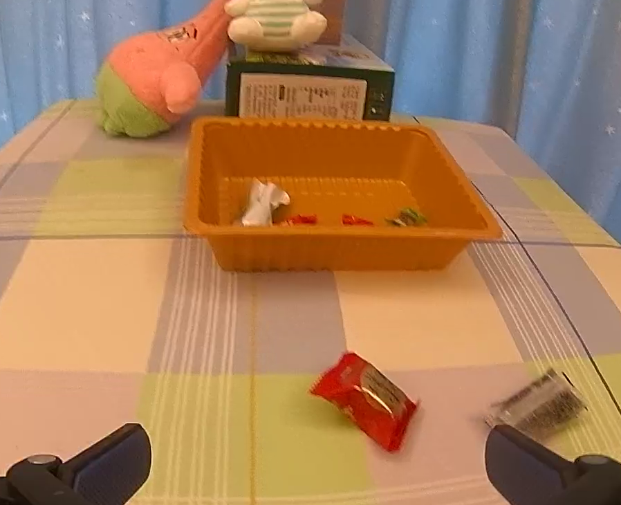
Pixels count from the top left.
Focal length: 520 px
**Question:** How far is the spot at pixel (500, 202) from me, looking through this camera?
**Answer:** About 24.2 inches

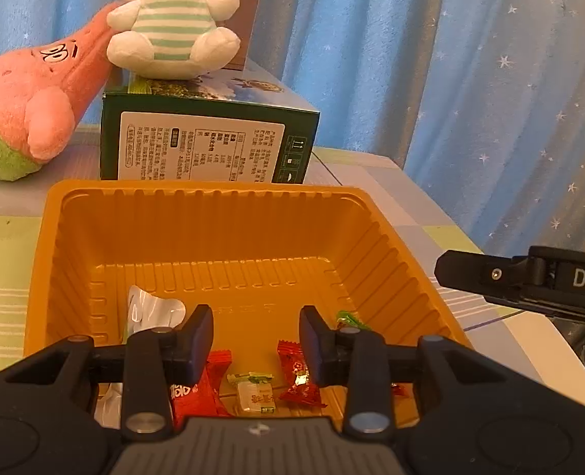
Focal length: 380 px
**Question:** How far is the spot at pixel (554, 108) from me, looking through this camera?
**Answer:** About 27.3 inches

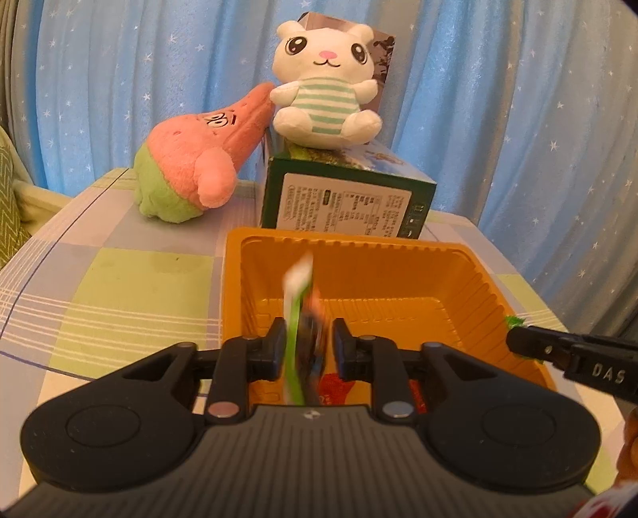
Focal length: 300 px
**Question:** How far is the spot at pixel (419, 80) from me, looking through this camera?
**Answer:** About 20.8 inches

